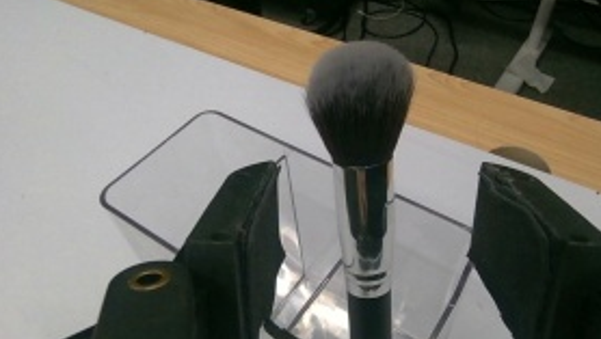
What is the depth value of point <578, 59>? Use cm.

Point <578, 59> lies at roughly 153.2 cm from the camera.

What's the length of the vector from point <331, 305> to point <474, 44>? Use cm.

distance from point <331, 305> to point <474, 44> is roughly 159.8 cm

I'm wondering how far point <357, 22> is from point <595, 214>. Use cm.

In the real scene, point <595, 214> and point <357, 22> are separated by 162.4 cm, point to point.

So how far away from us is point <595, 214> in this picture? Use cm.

The range from the camera to point <595, 214> is 27.3 cm.

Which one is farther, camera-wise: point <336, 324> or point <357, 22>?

Of the pair point <336, 324> and point <357, 22>, the one farther out is point <357, 22>.

